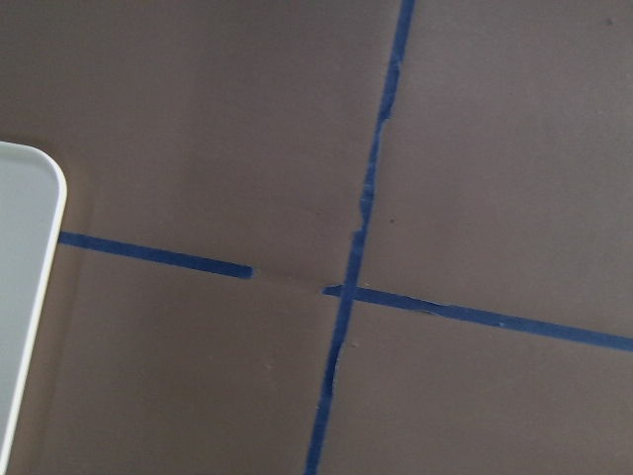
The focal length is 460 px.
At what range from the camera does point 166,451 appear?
334 mm

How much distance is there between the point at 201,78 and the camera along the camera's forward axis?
1.147 feet

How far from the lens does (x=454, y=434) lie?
0.329 meters

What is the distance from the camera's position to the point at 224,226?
343 millimetres

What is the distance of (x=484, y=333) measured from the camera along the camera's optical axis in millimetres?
334

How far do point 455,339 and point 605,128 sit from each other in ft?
0.639

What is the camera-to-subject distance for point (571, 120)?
1.125 feet

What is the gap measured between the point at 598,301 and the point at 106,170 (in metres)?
0.380

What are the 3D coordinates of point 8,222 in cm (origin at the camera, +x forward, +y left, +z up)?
(34.3, 23.3, 1.0)

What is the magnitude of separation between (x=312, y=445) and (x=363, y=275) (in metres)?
0.129

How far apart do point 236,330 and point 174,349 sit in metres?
0.048

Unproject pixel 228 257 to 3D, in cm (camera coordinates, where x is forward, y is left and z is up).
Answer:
(34.2, 6.6, -1.6)

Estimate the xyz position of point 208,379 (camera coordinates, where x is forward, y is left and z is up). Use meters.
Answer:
(0.337, 0.081, -0.106)

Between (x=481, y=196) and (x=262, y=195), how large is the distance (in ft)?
0.535

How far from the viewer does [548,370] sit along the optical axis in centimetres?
33.2

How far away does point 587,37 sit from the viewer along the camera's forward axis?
34.6 cm

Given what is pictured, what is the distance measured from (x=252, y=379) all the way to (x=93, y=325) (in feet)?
0.411

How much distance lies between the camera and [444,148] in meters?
0.343
